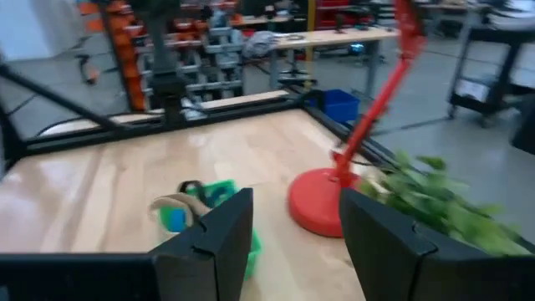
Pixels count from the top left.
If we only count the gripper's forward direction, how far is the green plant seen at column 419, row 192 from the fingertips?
12.1 cm.

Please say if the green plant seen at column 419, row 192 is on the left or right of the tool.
Right.

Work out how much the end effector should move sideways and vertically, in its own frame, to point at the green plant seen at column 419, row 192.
Right: 12.7 cm, down: 6.6 cm.

